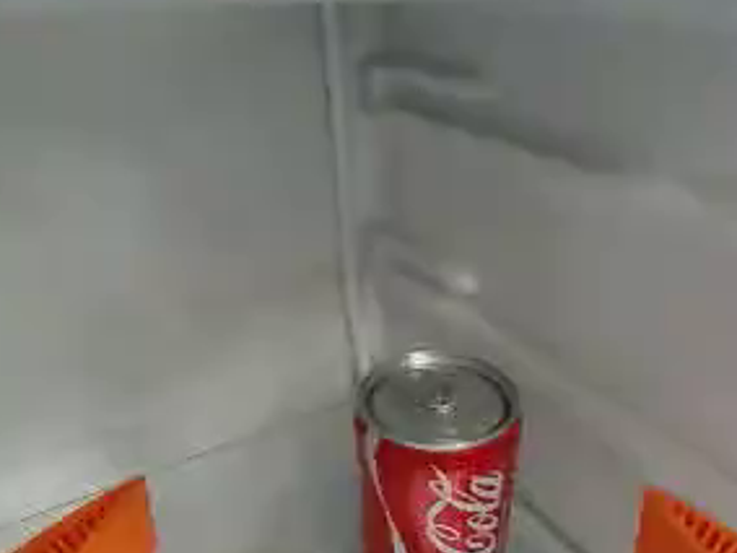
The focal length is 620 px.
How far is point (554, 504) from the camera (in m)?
0.284
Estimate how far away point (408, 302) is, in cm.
33.5
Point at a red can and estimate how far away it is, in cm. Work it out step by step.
Pixel: (439, 424)
Endpoints: (364, 498), (509, 498)
Size in pixels = 509 - 364 = 145 px
Actual size ~ 4.9 cm
Distance from the camera = focal length * actual size / size in pixels = 620 * 4.9 / 145 = 21.0 cm
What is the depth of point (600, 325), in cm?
22.8
